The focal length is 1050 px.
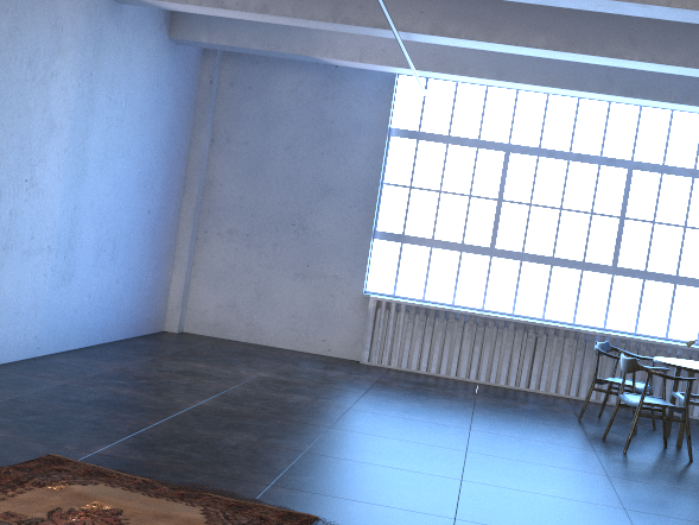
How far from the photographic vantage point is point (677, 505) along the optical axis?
7.34 metres

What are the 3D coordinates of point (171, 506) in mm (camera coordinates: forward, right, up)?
(5299, -903, -1238)

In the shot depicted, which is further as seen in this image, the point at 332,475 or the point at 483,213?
the point at 483,213

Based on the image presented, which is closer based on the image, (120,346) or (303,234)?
(120,346)

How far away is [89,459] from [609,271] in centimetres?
844

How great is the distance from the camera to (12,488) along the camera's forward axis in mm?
5219

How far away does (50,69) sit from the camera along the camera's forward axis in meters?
9.22

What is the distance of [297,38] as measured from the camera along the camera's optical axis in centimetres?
1187

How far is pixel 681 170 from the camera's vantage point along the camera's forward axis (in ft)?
42.5

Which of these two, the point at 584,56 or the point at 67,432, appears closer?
the point at 67,432

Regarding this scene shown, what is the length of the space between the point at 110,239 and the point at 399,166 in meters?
4.00

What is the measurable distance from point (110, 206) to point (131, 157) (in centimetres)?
67

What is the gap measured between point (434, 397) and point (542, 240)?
3.11 meters

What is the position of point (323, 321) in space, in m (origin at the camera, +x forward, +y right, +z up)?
(13.46, -0.33, -0.76)

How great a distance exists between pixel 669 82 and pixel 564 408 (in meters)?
3.73

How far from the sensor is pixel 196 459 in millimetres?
6578

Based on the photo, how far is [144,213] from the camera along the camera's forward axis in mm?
12104

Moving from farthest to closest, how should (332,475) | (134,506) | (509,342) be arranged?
(509,342)
(332,475)
(134,506)

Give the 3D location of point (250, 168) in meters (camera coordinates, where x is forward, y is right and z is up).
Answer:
(13.59, -1.27, 1.21)

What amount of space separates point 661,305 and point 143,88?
6.74 m

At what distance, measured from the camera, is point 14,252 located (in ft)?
29.6

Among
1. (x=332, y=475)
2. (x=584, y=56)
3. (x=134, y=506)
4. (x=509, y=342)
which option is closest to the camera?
(x=134, y=506)

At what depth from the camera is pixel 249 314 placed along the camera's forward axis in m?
13.6
